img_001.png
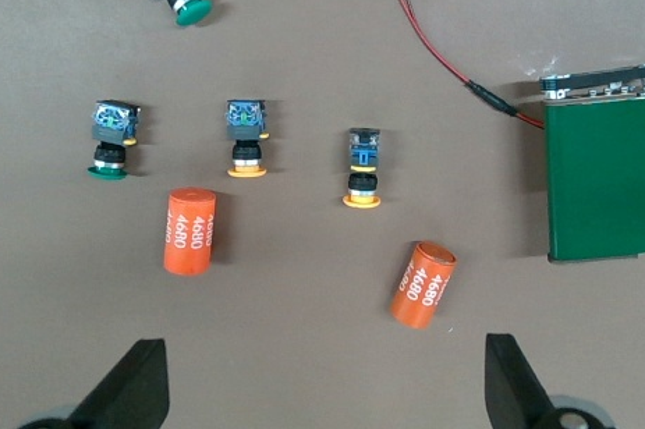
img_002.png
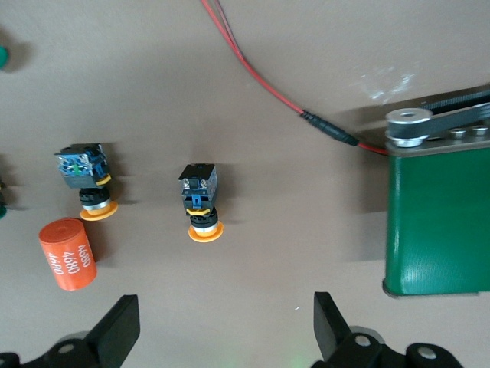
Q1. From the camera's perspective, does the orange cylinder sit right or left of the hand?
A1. left

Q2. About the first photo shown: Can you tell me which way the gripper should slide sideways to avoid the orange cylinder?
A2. left

